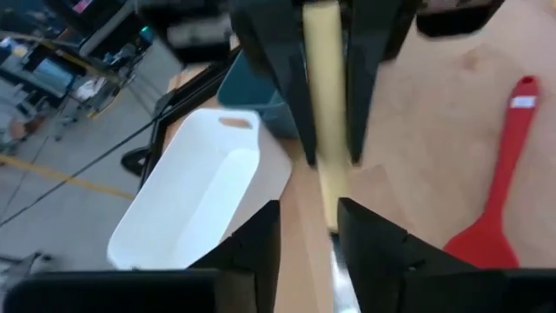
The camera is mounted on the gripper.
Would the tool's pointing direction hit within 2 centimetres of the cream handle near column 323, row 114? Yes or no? No
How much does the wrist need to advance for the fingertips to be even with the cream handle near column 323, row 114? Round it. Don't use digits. Three centimetres
